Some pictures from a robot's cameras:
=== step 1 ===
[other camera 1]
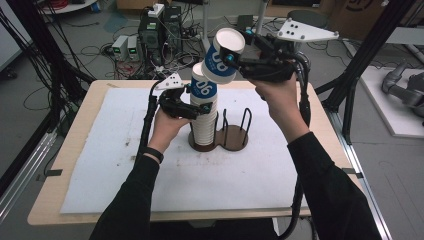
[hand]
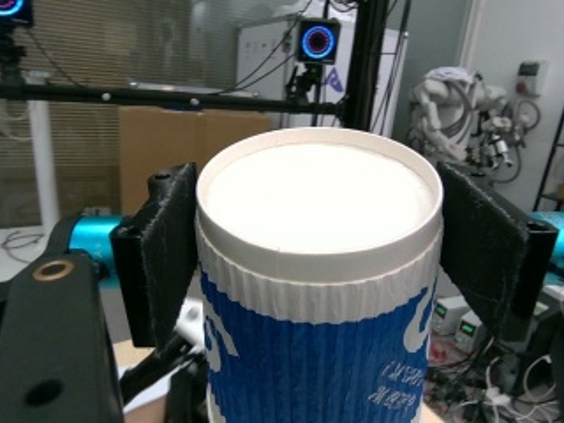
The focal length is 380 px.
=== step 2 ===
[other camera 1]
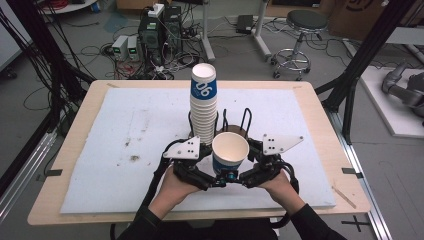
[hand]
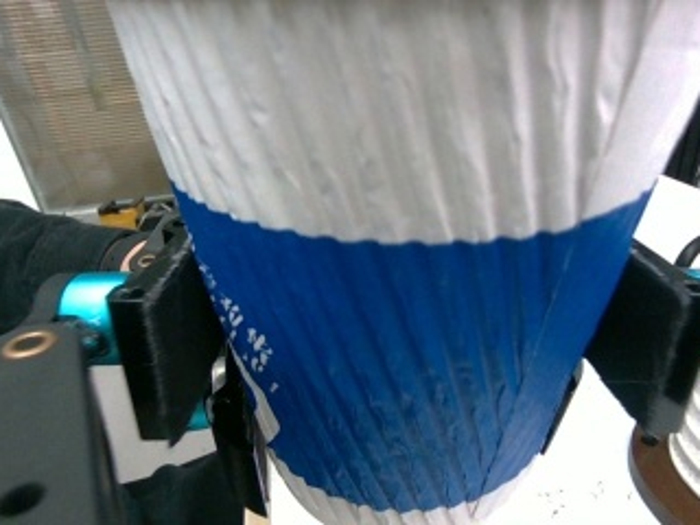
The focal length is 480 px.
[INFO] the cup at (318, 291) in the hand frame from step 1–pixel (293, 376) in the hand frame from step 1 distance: 0.9 inches
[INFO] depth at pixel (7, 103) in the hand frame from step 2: 82.6 inches
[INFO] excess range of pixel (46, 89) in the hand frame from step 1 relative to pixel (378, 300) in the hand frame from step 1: 35.4 inches
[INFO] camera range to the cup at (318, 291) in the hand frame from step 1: 3.1 inches
